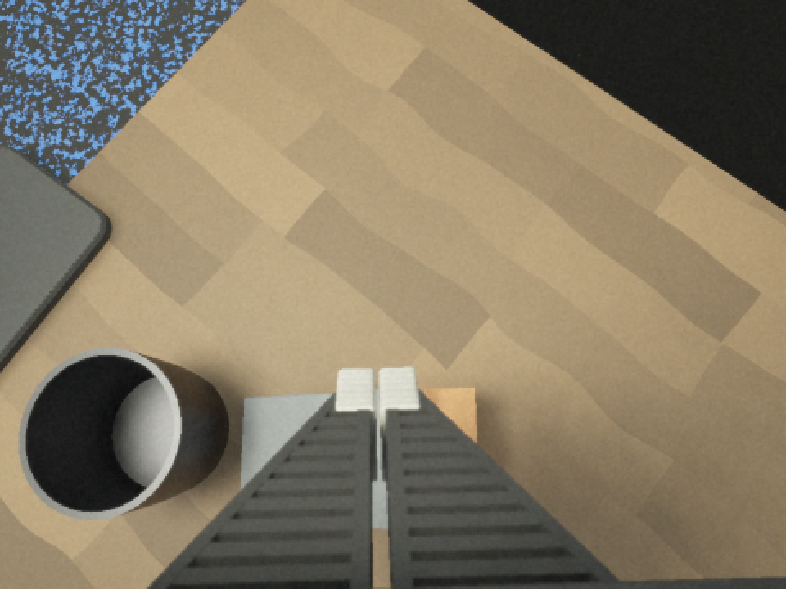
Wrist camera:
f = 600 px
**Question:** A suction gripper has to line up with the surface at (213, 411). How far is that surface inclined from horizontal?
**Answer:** 87 degrees

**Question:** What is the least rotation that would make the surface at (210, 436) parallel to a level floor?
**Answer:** 88 degrees

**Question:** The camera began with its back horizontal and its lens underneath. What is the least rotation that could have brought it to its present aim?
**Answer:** 13 degrees

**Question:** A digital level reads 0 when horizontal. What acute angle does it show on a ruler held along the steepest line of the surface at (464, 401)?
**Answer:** 0 degrees

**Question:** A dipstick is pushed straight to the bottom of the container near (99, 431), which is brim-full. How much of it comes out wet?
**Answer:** 5.4 cm

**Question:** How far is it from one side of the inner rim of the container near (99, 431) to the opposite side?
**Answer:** 5.2 cm

